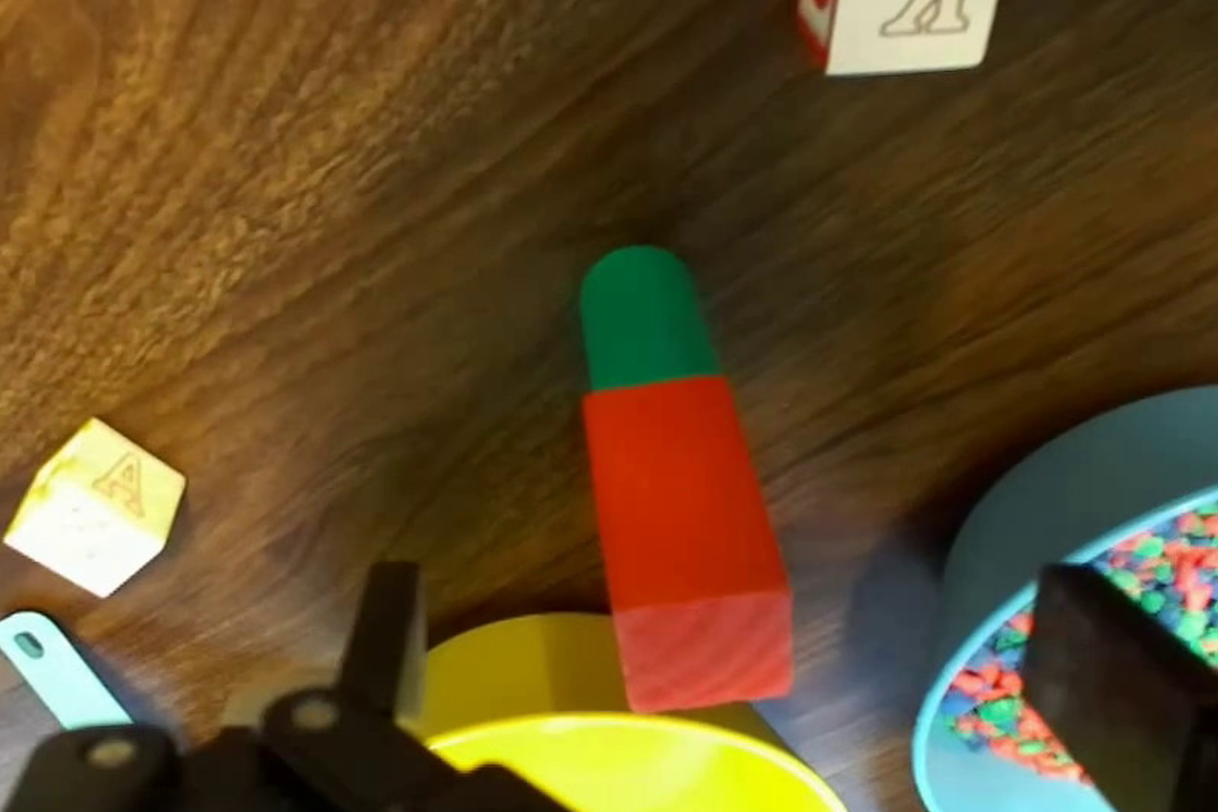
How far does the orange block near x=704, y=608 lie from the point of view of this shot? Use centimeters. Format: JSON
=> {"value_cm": 18.6}
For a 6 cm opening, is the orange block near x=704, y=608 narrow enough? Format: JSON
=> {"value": true}
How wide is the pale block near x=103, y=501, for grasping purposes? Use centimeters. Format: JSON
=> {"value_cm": 3.8}
